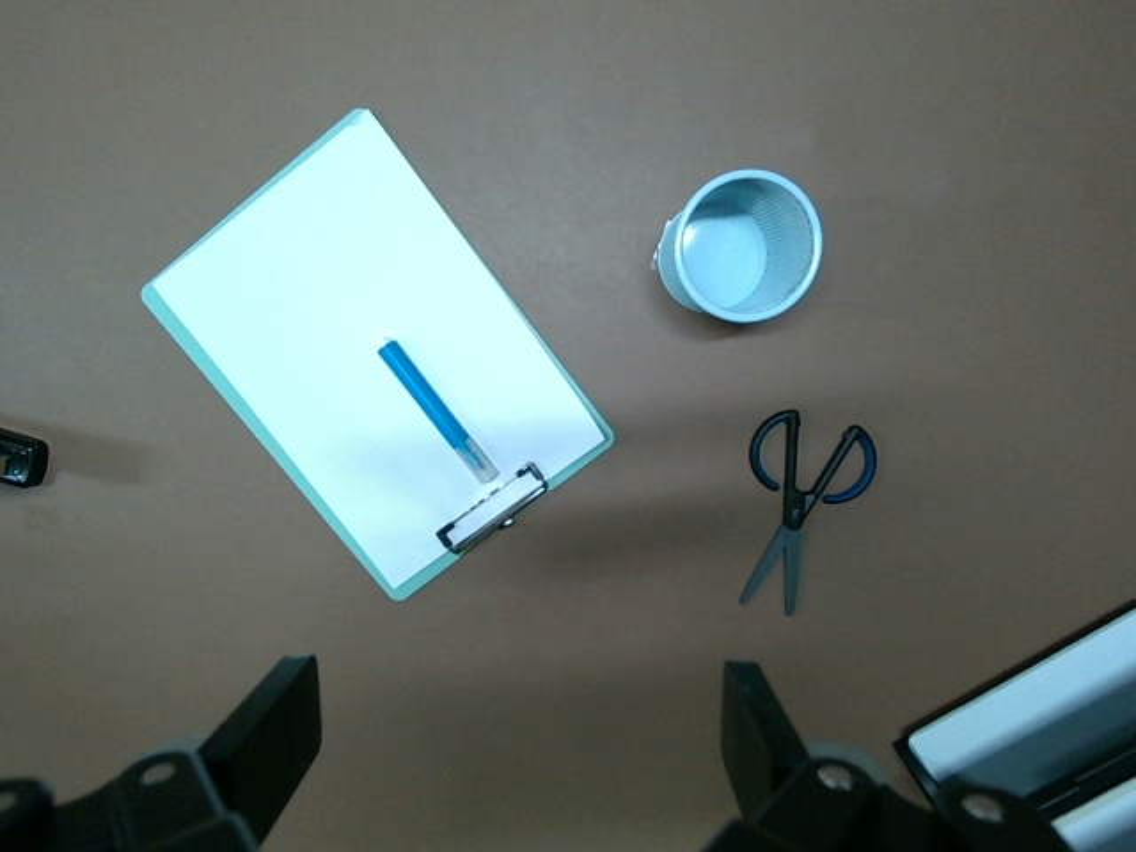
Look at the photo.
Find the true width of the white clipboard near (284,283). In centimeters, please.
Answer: 21.9 centimeters
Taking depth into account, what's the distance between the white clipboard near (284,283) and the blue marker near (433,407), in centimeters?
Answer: 14.6 centimeters
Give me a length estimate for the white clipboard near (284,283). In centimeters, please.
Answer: 30.9 centimeters
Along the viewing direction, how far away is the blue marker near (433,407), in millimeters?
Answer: 512 millimeters
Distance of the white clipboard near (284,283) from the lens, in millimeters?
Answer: 512 millimeters
